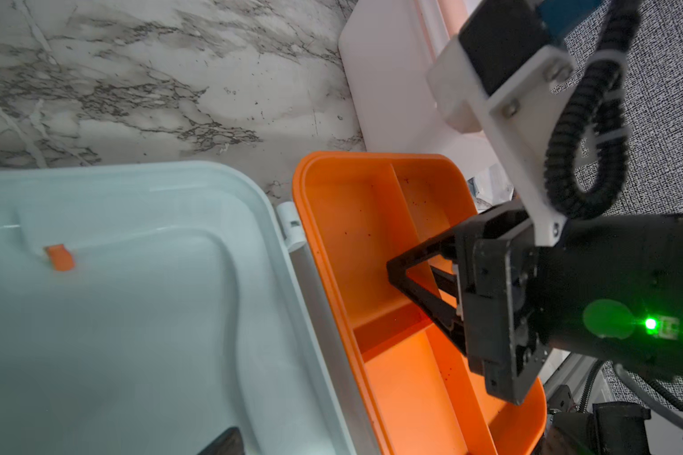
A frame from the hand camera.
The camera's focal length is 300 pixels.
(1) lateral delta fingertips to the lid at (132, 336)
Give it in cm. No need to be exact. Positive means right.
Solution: -10
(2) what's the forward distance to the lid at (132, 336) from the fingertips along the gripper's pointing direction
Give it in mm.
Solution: 35
